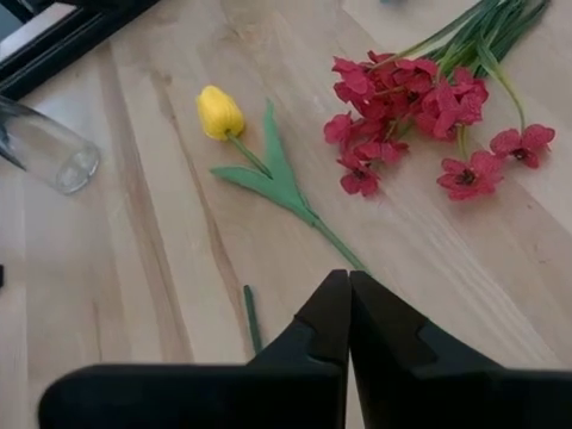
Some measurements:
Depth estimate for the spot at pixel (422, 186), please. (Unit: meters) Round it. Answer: 0.25 m
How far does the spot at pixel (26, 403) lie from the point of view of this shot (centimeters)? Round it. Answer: 30 cm
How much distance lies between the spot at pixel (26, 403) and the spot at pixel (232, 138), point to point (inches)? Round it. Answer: 10 in
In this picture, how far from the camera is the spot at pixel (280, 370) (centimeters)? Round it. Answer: 3 cm
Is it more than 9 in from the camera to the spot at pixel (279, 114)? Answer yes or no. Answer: yes
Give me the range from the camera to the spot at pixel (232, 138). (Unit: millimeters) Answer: 323 mm
